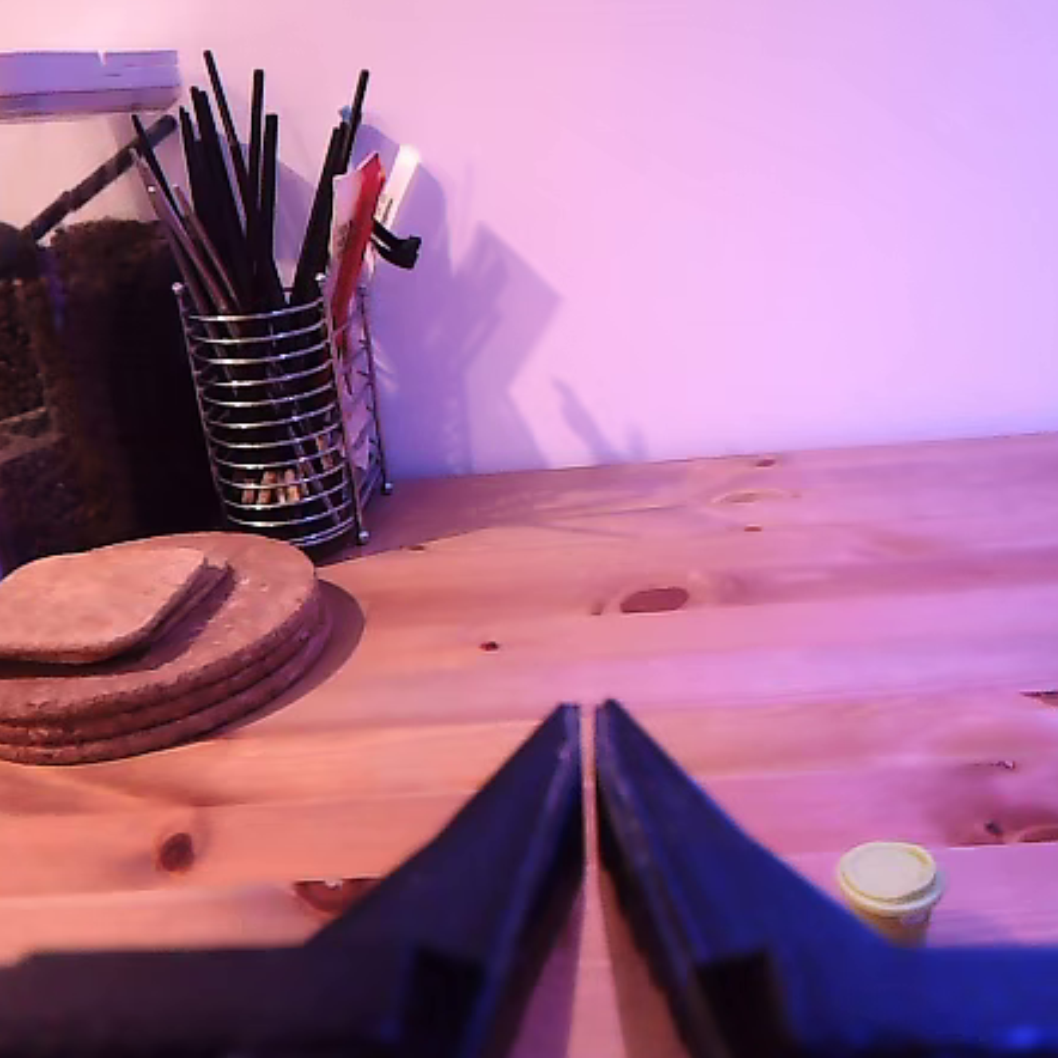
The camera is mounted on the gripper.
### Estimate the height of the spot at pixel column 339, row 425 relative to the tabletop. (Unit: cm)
8

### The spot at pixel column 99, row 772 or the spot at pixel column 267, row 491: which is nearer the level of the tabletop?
spot at pixel column 99, row 772

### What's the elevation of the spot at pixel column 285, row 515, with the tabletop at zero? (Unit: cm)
4

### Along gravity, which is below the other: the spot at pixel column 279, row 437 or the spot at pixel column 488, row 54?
spot at pixel column 279, row 437

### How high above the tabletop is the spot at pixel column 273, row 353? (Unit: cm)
13

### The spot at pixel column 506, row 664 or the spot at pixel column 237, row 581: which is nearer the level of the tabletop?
spot at pixel column 506, row 664

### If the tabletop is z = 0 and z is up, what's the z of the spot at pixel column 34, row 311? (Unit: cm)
17

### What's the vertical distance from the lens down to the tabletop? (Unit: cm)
26

